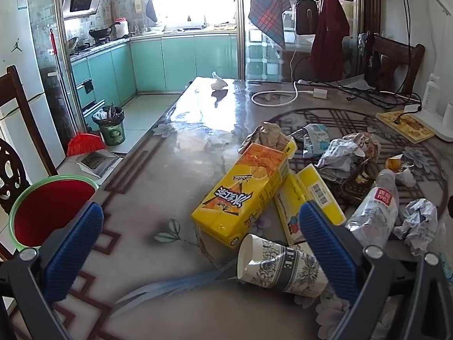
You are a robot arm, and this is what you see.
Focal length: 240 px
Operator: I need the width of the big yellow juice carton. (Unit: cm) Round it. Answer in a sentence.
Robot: To grasp the big yellow juice carton, the gripper must open about 6cm.
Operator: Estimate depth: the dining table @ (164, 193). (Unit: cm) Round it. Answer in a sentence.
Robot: The z-distance from the camera to the dining table is 35cm.
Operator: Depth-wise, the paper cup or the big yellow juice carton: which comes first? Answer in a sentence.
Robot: Between the paper cup and the big yellow juice carton, the lens is nearest to the paper cup.
